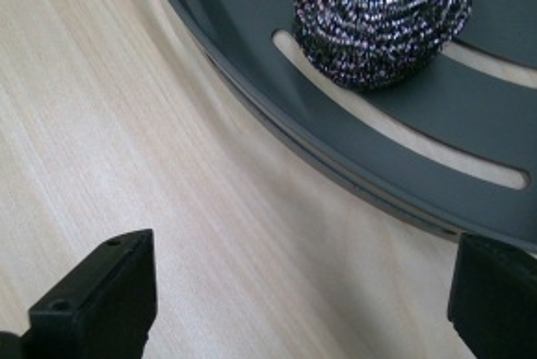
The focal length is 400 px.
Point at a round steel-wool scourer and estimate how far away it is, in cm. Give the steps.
Pixel: (368, 41)
Edges: (300, 44), (441, 44)
Span in the image = 441 - 300 = 141 px
Physical span ~ 4.9 cm
Depth = focal length * physical span / span in the image = 400 * 4.9 / 141 = 13.9 cm
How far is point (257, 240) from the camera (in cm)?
16.7
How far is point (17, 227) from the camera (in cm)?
18.1
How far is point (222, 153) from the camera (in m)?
0.171
